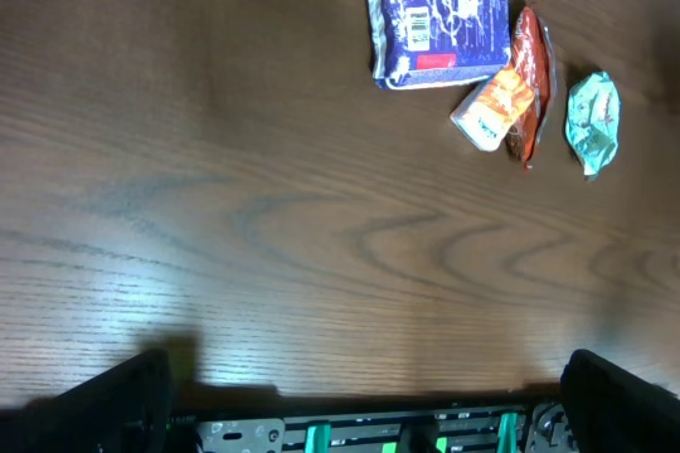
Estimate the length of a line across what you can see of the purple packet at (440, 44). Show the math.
Actual span ≈ 12.5 cm
Opposite edges: (374, 44), (510, 44)
Span in the image = 510 - 374 = 136 px
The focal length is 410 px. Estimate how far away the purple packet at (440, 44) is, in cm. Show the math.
Depth = focal length * actual span / span in the image = 410 * 12.5 / 136 = 37.7 cm
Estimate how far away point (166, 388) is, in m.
0.094
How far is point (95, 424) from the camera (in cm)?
7.0
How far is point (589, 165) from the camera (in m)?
0.496
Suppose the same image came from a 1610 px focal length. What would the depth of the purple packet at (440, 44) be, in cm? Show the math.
Depth = focal length * actual span / span in the image = 1610 * 12.5 / 136 = 148.0 cm
